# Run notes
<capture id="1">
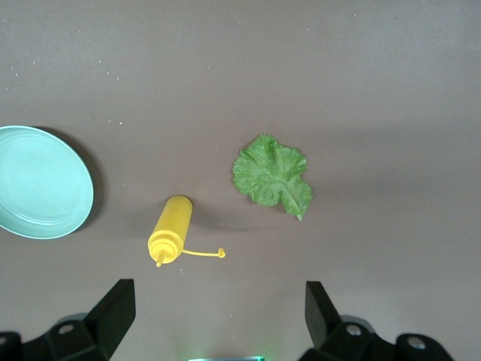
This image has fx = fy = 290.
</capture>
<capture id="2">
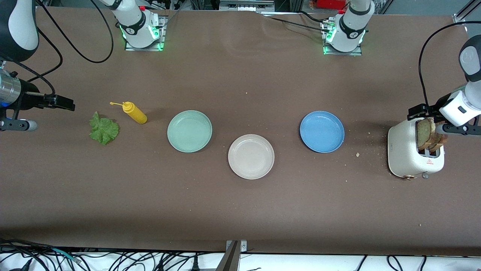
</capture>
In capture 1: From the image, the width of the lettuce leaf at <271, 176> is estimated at 15 centimetres.
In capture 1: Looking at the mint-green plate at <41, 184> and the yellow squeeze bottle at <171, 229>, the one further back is the mint-green plate.
